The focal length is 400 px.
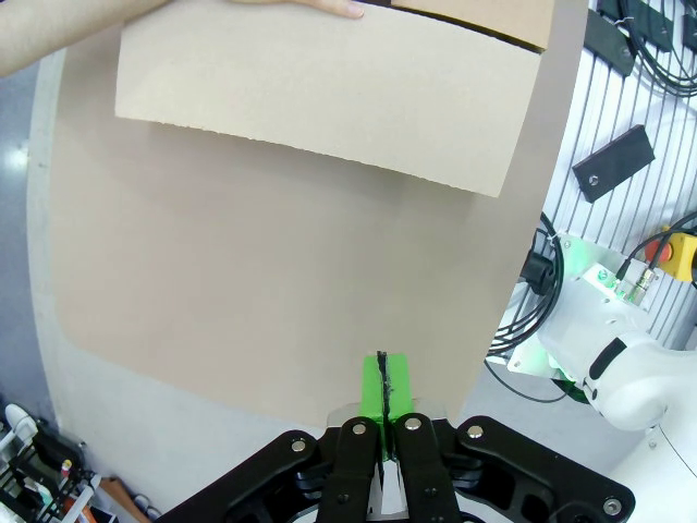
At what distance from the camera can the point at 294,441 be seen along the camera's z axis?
0.331 ft

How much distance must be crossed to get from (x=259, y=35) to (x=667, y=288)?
73.1cm

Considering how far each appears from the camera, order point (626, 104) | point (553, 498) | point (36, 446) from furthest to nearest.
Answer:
point (36, 446)
point (626, 104)
point (553, 498)

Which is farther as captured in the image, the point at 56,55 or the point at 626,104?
the point at 56,55

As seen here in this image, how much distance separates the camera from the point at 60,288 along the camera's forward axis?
472 mm

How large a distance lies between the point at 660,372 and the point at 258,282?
456mm

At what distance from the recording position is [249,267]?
0.43m

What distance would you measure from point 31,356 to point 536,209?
8.107 ft

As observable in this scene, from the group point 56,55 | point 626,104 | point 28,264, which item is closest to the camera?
point 626,104

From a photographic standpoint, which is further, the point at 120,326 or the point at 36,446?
the point at 36,446

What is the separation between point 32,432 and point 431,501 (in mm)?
2978

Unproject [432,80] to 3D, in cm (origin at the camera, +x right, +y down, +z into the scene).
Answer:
(6.3, -13.2, 25.6)

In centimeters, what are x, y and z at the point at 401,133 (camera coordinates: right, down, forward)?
(4.1, -9.5, 27.4)

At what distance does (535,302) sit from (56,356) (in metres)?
2.18

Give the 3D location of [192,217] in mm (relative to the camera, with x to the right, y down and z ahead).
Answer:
(-172, -53, 420)

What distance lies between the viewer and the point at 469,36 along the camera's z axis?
0.24 meters

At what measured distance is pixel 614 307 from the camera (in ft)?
1.46

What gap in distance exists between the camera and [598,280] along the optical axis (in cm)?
51.9

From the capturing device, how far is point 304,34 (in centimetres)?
25.2

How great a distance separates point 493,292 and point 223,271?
30.7cm

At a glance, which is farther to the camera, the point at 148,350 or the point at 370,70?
the point at 148,350

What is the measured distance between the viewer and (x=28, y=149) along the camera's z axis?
4.365 ft

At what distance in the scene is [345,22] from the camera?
24.6cm
